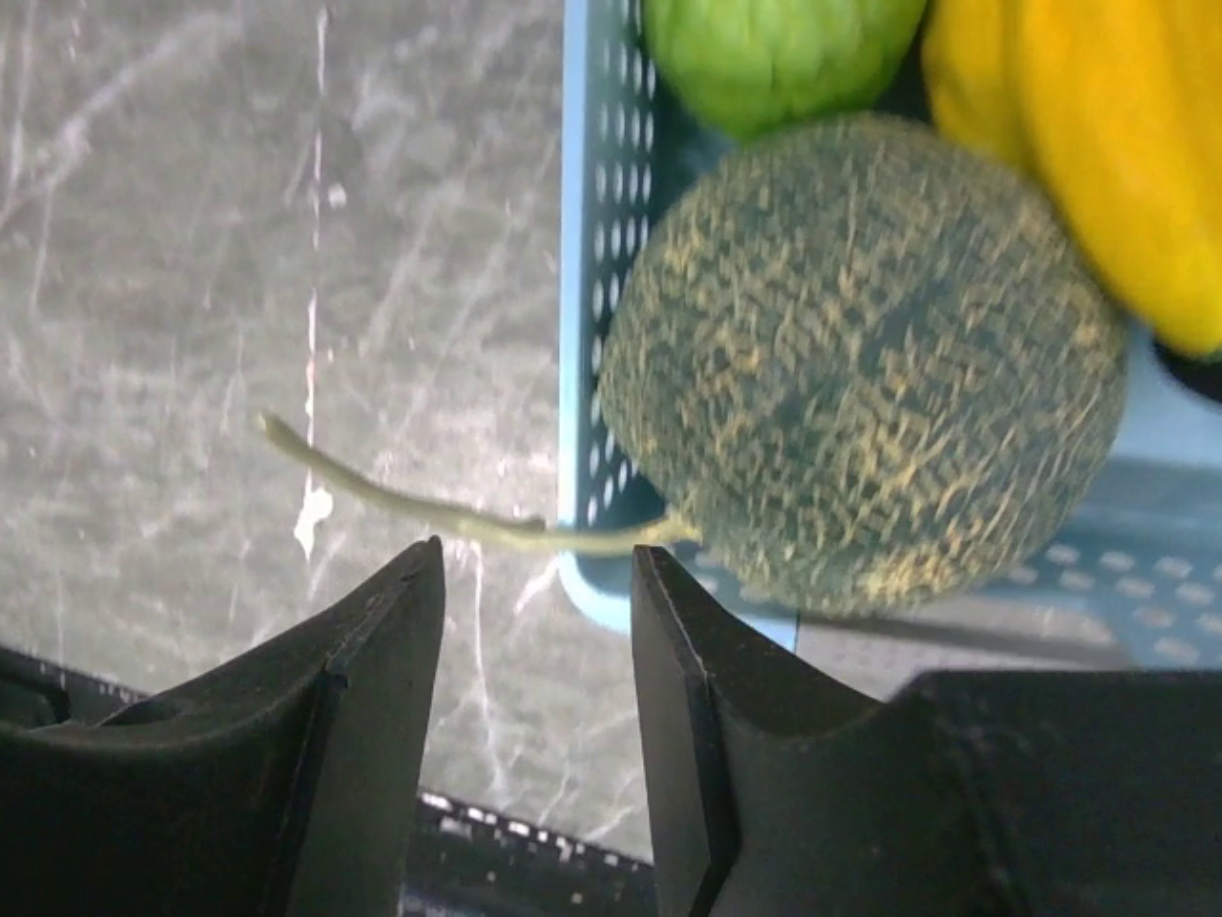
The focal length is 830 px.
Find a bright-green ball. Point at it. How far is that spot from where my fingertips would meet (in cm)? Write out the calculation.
Where the fingertips would meet: pixel (538, 559), depth ≈ 14.9 cm
Bright-green ball: pixel (779, 46), depth ≈ 18.9 cm
Ahead = object depth - fingertip depth = 18.9 - 14.9 = 4.0 cm
Right of the fingertips ≈ 5.4 cm
Down from the fingertips ≈ -11.2 cm
Distance = √(ahead² + right² + down²) = √(4.0² + 5.4² + (-11.2)²) = 13.1 cm
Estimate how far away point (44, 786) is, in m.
0.041
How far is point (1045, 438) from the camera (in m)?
0.156
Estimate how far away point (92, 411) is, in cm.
37.2
